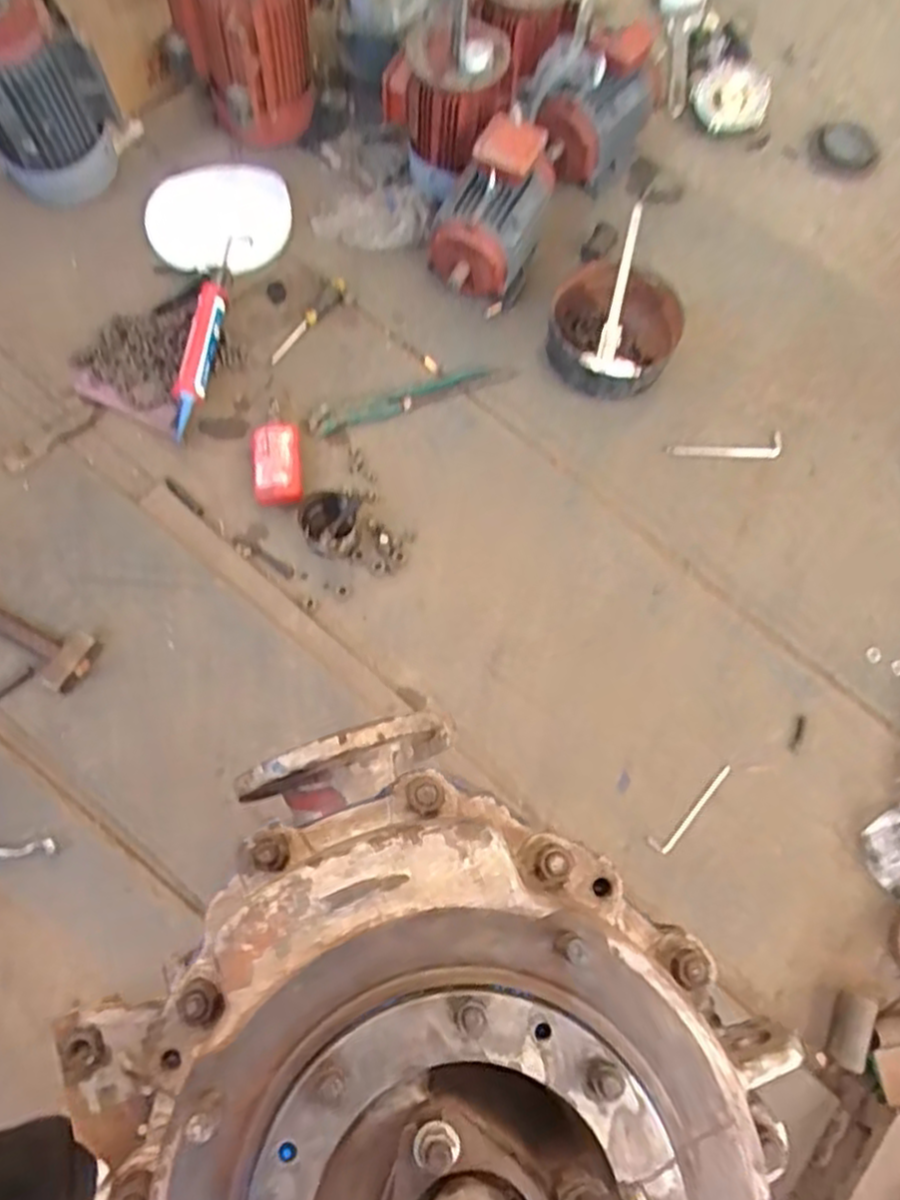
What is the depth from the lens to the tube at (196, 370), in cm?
141.7
